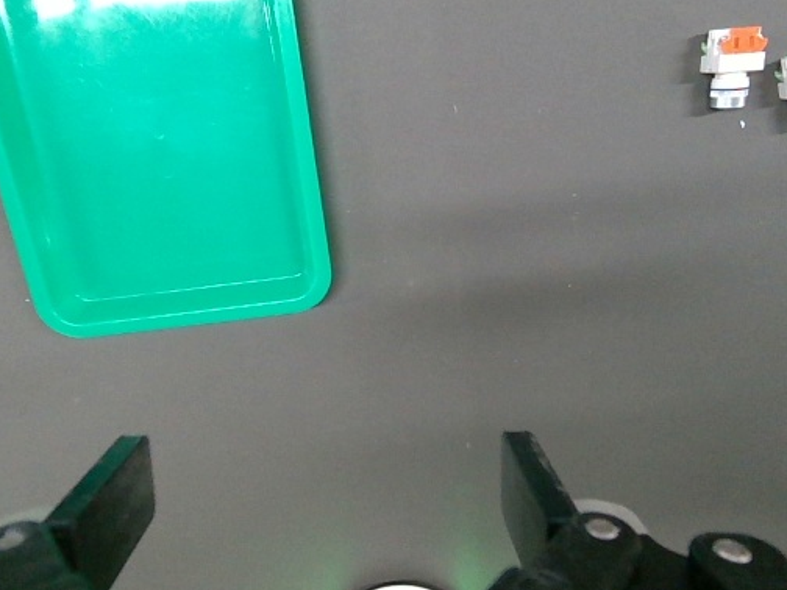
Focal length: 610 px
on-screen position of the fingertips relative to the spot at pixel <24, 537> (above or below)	above
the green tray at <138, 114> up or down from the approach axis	up
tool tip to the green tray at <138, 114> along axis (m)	0.36
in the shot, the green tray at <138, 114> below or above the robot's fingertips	above
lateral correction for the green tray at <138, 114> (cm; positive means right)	-18
